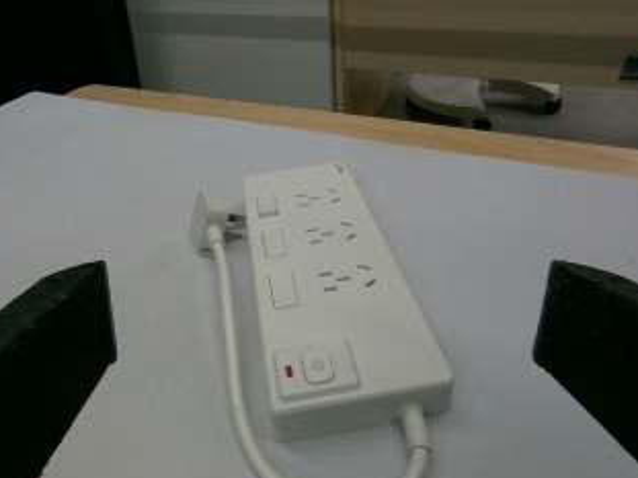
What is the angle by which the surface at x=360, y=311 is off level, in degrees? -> 0
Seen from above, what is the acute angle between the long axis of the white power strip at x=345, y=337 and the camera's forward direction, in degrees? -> 9
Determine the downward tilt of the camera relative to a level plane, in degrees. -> 38
